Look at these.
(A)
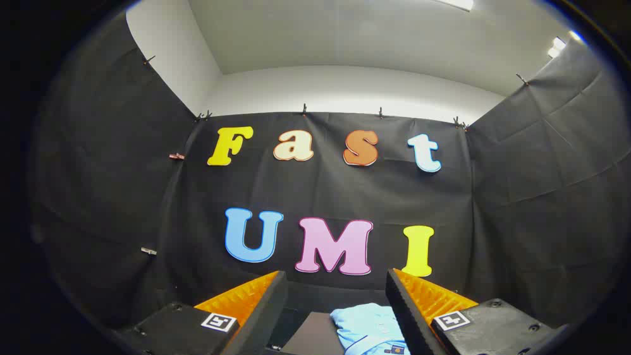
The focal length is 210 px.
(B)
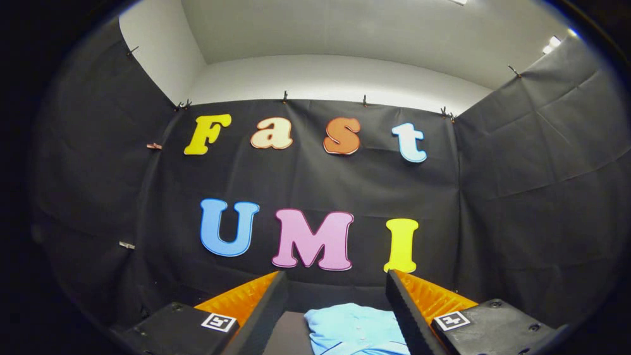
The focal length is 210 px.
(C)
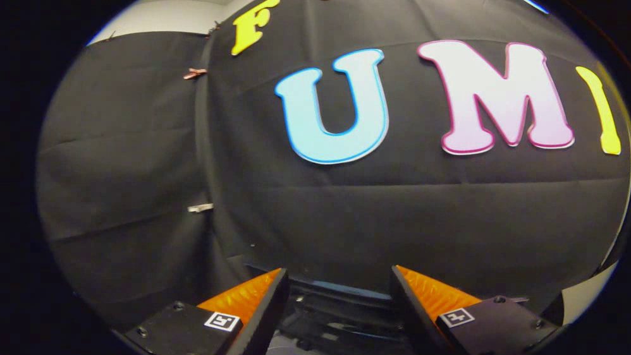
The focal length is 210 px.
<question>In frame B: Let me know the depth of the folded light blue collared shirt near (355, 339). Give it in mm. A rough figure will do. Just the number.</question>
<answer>282</answer>
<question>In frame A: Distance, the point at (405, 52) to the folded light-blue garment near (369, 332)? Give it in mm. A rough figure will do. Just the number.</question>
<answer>2881</answer>
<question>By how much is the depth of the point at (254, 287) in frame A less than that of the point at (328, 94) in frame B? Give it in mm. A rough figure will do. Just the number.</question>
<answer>1829</answer>
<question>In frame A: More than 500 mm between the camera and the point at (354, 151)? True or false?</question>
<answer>True.</answer>
